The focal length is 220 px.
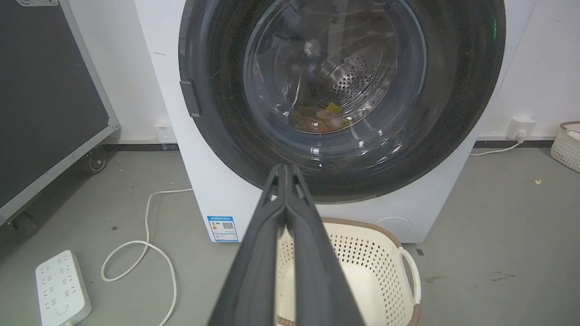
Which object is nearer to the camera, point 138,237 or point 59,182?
point 138,237

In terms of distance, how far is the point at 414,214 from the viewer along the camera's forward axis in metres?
0.56

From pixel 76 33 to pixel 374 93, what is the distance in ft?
3.69

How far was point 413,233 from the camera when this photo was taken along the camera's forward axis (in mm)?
599

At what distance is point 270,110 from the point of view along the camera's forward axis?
0.45 metres

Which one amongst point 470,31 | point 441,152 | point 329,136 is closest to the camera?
point 470,31

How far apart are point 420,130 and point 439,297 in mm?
443

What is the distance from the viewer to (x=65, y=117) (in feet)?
2.62

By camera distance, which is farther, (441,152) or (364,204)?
(364,204)

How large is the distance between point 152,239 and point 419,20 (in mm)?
875

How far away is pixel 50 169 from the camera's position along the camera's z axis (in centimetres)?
74.3

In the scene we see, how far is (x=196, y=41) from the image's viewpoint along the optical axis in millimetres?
329

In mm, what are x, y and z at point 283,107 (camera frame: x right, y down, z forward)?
(-10, -103, 450)

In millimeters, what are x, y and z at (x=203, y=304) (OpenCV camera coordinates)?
(-210, 360, 540)

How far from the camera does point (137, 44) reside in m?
0.86

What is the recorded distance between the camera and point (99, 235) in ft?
2.36

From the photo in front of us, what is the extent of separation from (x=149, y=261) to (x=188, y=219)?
0.554ft
